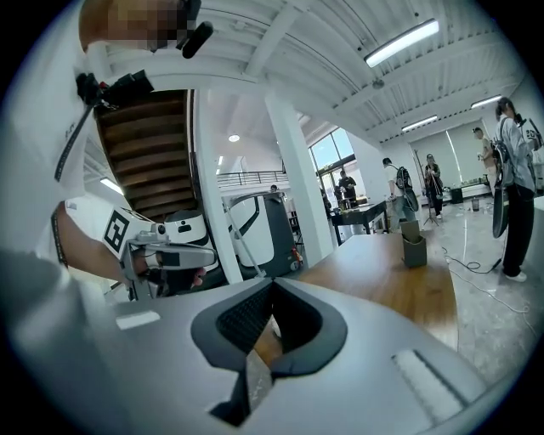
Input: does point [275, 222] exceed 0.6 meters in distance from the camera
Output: yep
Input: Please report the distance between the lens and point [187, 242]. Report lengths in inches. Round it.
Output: 55 inches
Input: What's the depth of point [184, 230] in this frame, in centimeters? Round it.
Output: 139 centimeters
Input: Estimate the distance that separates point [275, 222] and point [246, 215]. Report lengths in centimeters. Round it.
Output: 35 centimeters
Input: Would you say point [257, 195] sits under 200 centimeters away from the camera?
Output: yep
